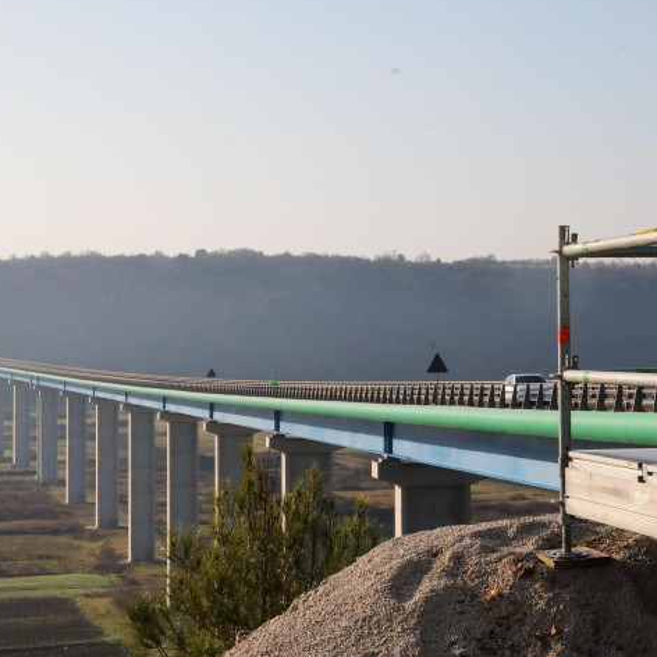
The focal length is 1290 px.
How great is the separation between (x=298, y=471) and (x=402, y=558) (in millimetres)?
40444

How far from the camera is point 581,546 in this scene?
441 inches

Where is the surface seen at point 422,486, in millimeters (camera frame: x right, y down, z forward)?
(2738, 4605, 37722)

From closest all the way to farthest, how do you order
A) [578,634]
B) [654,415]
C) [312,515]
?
1. [578,634]
2. [654,415]
3. [312,515]

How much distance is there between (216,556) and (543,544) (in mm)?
11346

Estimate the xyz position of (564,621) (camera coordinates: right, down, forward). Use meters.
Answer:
(1.80, 2.23, 9.88)

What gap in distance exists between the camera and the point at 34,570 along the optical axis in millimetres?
69107

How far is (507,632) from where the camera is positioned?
392 inches

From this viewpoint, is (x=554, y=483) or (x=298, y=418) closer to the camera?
(x=554, y=483)

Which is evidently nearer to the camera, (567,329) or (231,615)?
(567,329)

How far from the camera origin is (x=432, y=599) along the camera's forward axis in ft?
34.6

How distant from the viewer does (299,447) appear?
51.7 metres

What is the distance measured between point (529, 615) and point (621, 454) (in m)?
1.50

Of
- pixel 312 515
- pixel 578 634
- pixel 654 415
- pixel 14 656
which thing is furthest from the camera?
pixel 14 656

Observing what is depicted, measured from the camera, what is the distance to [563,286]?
11.0 metres

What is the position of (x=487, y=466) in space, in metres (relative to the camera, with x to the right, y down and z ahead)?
(3.51, 3.05, 28.53)

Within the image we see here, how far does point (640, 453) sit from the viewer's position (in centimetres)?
1054

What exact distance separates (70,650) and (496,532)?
40.2 m

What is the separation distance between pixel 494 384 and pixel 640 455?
22.5 m

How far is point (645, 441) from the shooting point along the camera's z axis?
20649 mm

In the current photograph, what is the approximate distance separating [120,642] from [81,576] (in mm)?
17575

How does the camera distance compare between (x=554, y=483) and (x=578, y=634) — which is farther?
(x=554, y=483)

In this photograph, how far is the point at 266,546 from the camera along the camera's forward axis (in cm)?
2253
